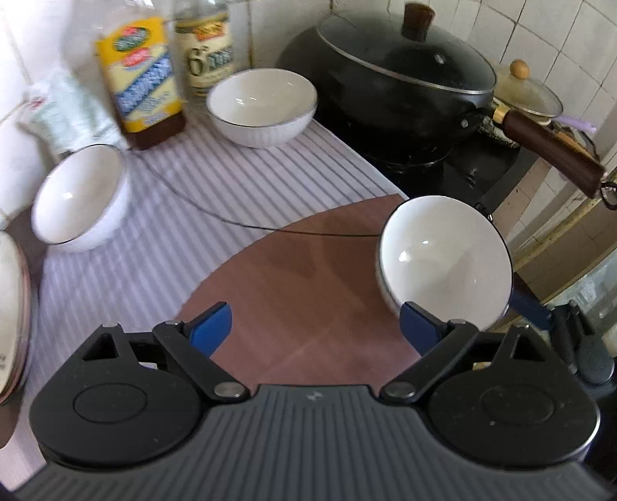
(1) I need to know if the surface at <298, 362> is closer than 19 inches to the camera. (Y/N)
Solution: Y.
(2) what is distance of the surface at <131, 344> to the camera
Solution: Around 3.0 inches.
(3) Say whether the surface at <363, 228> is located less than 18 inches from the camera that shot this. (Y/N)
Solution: Y.
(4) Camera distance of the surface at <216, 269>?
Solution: Around 9.5 inches.
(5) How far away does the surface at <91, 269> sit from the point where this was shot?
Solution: Around 9.0 inches.
